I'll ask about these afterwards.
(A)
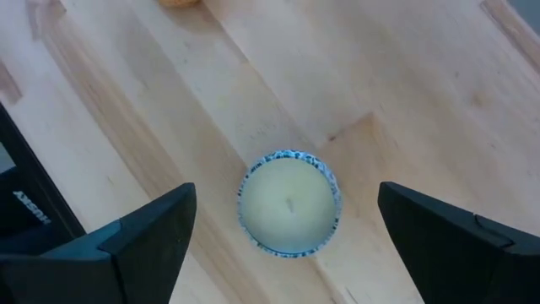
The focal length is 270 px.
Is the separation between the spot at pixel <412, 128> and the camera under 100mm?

No.

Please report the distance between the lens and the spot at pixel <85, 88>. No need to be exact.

197mm.

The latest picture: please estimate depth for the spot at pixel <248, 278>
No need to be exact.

181mm.

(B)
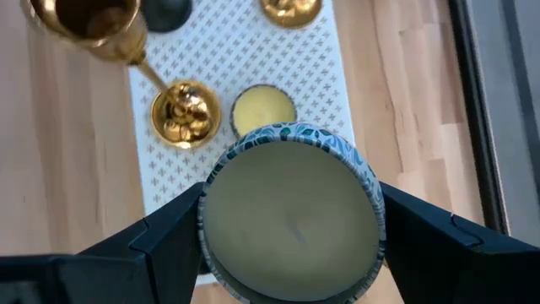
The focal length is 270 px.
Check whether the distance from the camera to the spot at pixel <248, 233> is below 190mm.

Yes.

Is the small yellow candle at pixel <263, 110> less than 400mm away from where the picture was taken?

Yes.

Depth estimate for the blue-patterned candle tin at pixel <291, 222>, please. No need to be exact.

90mm.

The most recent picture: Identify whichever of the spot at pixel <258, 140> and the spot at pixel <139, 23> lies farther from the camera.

The spot at pixel <139, 23>.

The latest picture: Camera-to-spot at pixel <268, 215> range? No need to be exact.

90mm.

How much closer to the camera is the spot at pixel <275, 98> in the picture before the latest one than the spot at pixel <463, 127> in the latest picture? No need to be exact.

286mm.

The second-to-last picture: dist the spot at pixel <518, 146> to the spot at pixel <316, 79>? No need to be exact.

119mm.

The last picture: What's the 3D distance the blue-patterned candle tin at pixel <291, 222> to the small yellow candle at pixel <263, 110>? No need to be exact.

170mm.

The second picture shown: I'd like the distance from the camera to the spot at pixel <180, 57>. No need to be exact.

274mm.

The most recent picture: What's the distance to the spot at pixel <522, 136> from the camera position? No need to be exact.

454mm.

